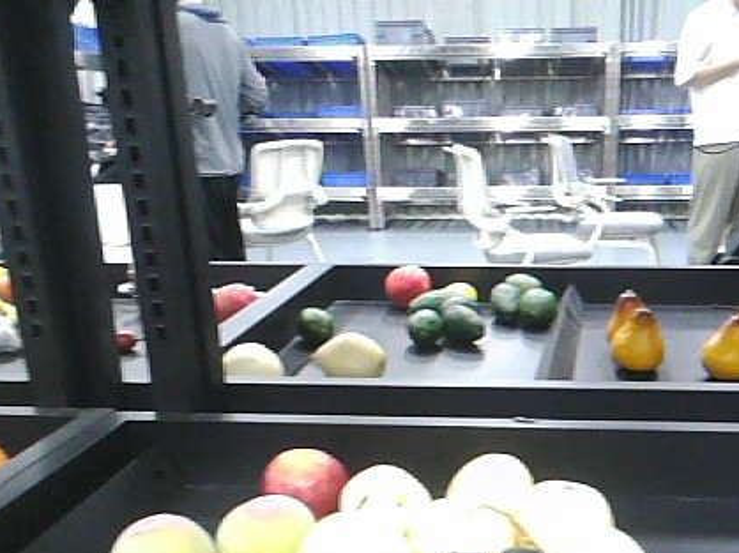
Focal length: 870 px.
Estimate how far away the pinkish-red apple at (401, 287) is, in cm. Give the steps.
Real size ≈ 8.0 cm
Endpoints: (391, 299), (422, 267)
Apparent size = √((422 - 391)² + (299 - 267)²) = 45 px
Depth = focal length · real size / apparent size = 870 · 8.0 / 45 = 154.7 cm
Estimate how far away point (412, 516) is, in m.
0.712
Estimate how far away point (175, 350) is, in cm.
88.4
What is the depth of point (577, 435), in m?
0.841
